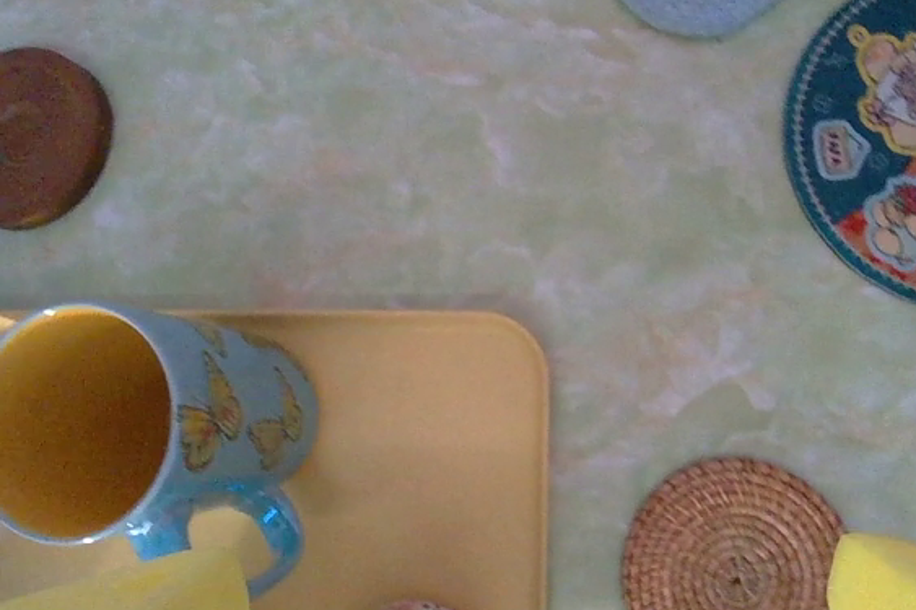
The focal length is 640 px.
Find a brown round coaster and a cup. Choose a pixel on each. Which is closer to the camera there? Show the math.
Brown round coaster: pixel (56, 111), depth ≈ 36.7 cm
Cup: pixel (147, 418), depth ≈ 31.3 cm
Comparison: 31.3 < 36.7
Closer: cup
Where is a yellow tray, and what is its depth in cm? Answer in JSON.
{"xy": [417, 493], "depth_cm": 31.7}
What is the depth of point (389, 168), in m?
0.346
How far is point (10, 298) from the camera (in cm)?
36.5
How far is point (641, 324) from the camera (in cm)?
31.8
